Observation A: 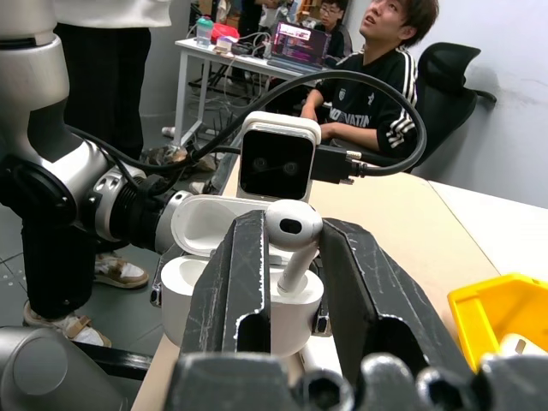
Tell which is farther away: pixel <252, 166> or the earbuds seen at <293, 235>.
pixel <252, 166>
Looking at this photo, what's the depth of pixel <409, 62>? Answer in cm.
roughly 114.3 centimeters
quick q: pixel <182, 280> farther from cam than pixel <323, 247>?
yes
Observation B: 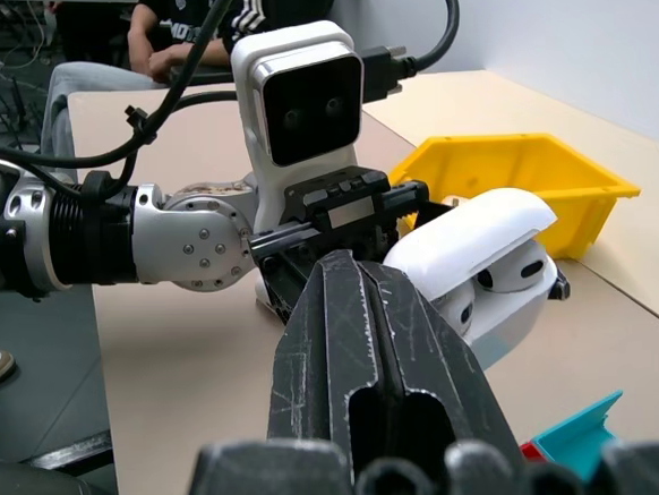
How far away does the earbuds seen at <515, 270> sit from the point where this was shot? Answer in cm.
roughly 12.7 centimeters
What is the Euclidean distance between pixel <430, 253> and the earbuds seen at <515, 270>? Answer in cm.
roughly 3.5 centimeters
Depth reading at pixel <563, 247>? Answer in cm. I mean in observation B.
roughly 39.0 centimeters
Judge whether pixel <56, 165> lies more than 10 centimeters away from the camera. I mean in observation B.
yes
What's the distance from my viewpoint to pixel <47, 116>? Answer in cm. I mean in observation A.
roughly 23.3 centimeters
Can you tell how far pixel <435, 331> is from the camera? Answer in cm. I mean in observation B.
roughly 6.9 centimeters
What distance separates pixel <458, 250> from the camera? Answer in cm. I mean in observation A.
roughly 49.7 centimeters
